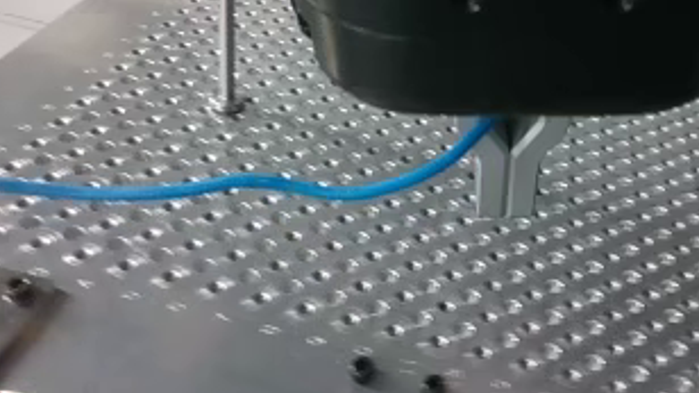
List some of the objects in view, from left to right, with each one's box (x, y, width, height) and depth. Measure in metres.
black screw: [5, 277, 31, 30]; 0.275 m
black screw: [350, 354, 27, 30]; 0.286 m

